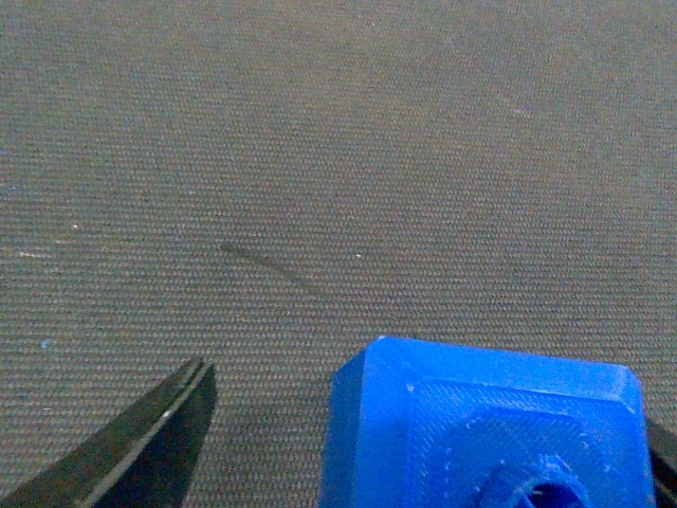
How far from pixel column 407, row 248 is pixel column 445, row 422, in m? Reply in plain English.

Just about 0.086 metres.

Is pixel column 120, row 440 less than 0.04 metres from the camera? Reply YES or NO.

NO

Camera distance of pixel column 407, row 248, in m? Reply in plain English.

Pixel column 407, row 248 sits about 0.146 metres away.

